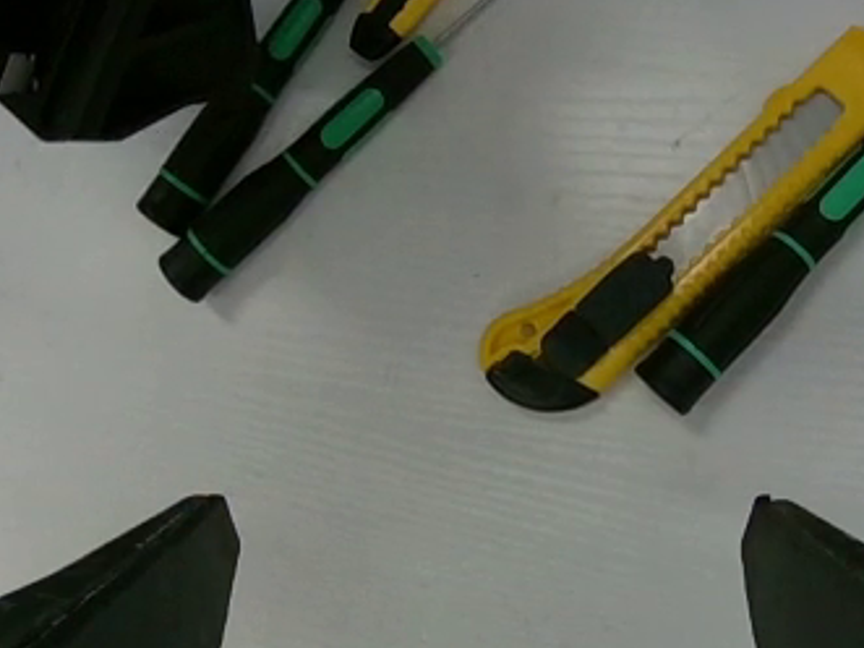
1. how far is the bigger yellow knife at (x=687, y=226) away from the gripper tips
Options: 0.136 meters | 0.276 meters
0.136 meters
